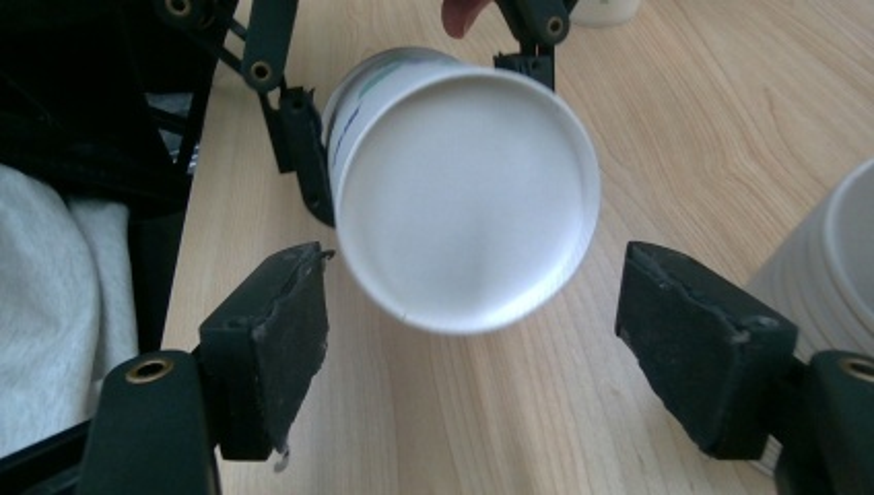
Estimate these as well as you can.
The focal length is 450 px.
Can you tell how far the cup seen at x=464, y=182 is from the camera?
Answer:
95 mm.
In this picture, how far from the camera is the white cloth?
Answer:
237 mm.
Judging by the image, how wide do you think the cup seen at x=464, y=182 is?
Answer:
57 mm.
